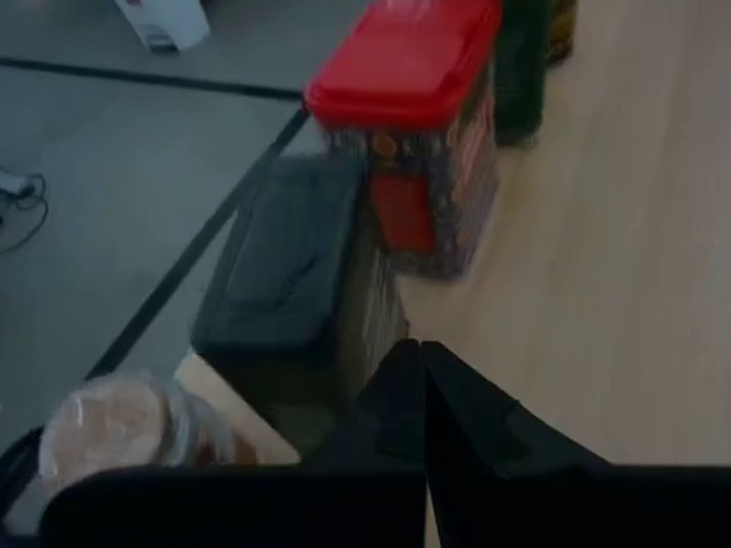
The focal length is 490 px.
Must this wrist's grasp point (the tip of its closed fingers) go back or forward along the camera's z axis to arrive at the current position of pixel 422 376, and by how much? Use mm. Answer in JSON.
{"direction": "back", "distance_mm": 25}

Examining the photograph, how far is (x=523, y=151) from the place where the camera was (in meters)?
0.22

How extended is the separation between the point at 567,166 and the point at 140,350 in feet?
4.56

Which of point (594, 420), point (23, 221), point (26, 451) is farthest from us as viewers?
point (23, 221)

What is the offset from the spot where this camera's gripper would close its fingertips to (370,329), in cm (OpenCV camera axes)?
(-1.2, -0.7, 1.0)

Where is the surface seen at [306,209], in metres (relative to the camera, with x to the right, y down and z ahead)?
(-0.013, -0.015, 0.113)

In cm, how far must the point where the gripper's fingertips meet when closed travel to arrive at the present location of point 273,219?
4.7

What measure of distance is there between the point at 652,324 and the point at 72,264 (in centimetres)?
184.1

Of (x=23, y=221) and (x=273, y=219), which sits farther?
(x=23, y=221)

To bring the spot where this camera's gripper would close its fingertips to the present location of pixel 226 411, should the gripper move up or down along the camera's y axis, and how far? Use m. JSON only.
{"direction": "down", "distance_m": 0.029}

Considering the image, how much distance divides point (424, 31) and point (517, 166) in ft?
0.30

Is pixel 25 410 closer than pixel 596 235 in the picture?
No

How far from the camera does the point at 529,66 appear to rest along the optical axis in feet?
0.65

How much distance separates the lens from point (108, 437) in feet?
0.37

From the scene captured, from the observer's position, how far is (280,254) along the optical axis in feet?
0.35

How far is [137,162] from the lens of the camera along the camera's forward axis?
1.94m

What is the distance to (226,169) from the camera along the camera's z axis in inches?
70.67

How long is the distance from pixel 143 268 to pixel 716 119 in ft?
5.28

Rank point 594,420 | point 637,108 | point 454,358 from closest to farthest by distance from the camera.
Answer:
point 454,358, point 594,420, point 637,108

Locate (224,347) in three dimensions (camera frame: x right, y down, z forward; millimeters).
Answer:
(-27, 14, 96)

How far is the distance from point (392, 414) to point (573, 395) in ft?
0.35

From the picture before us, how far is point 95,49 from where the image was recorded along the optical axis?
262.1cm

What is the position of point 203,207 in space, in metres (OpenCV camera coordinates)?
(-0.553, -0.226, 1.695)

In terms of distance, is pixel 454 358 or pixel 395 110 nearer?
pixel 454 358

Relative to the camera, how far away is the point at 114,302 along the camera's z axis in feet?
4.96

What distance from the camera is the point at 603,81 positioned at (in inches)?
9.55

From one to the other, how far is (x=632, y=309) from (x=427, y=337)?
0.07 m
